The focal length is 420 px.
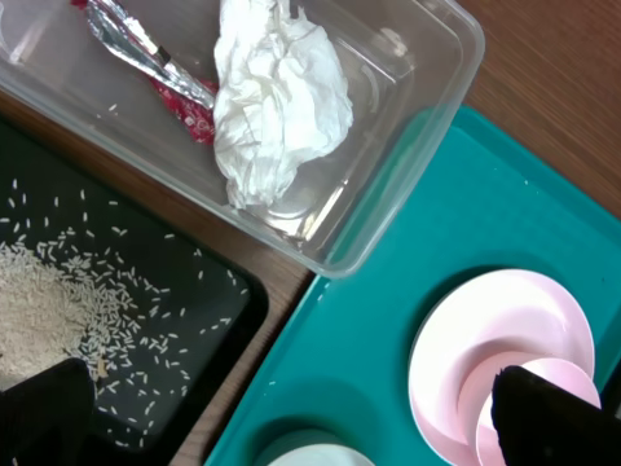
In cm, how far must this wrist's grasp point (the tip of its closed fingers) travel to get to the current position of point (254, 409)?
28.4

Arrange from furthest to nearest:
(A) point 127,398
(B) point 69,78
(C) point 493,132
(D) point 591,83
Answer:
(D) point 591,83, (C) point 493,132, (A) point 127,398, (B) point 69,78

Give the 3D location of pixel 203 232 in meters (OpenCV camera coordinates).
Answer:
(-0.086, -0.001, 0.334)

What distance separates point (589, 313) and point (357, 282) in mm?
243

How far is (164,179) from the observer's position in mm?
291

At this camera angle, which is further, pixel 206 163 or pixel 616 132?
pixel 616 132

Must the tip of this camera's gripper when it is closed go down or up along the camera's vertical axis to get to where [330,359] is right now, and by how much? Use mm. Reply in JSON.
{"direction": "down", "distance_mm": 75}

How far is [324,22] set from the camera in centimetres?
33.9

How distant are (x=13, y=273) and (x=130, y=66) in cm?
17.7

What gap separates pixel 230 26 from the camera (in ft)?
0.929

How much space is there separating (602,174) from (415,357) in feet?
0.849

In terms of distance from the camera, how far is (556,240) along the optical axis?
1.335ft

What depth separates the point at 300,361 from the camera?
358 millimetres

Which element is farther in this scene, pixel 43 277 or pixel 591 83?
pixel 591 83

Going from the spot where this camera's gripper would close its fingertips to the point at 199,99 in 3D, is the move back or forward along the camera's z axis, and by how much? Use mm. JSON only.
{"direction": "forward", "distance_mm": 199}

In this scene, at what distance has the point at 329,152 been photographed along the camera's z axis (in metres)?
0.321

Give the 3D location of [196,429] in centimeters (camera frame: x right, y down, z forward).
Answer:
(-9.4, 16.1, 34.0)

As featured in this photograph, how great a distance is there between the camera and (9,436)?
0.067m

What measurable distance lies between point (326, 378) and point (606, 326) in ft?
0.950

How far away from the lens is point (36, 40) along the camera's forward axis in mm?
295

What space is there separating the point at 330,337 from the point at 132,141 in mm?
225

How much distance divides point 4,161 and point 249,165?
18.0cm

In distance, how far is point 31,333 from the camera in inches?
12.07

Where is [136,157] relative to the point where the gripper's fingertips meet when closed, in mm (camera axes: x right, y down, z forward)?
(-117, -87, 192)

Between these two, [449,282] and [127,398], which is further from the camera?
[449,282]

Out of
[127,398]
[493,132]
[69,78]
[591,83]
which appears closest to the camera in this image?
[69,78]

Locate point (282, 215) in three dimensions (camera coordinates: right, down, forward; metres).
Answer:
(-0.023, -0.014, 0.344)
